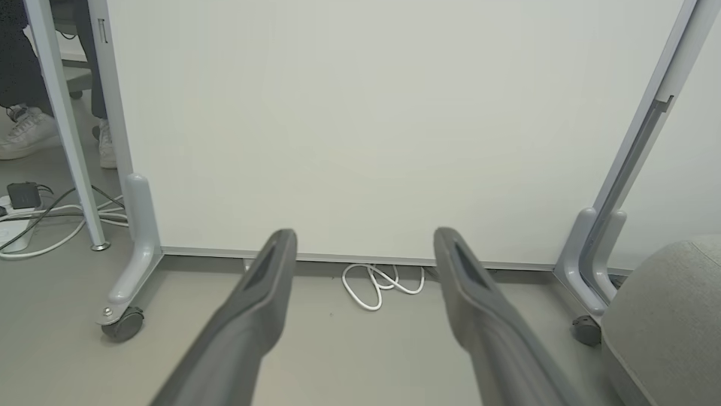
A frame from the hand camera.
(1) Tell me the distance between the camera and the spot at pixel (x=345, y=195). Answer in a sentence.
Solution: From where the picture was taken, the spot at pixel (x=345, y=195) is about 29.8 inches away.
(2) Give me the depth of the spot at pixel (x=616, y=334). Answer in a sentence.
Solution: The distance from the camera to the spot at pixel (x=616, y=334) comes out to 23.3 inches.
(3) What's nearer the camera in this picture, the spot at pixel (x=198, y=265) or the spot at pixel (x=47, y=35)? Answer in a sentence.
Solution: Looking at the spot at pixel (x=198, y=265) and the spot at pixel (x=47, y=35), what sits nearer the lens is the spot at pixel (x=47, y=35).
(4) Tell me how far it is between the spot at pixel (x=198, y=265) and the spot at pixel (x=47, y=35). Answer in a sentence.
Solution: distance from the spot at pixel (x=198, y=265) to the spot at pixel (x=47, y=35) is roughly 20.9 inches
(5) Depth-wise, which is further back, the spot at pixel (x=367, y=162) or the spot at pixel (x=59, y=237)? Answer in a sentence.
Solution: Seen from the camera, of the spot at pixel (x=367, y=162) and the spot at pixel (x=59, y=237) the further one is the spot at pixel (x=59, y=237).
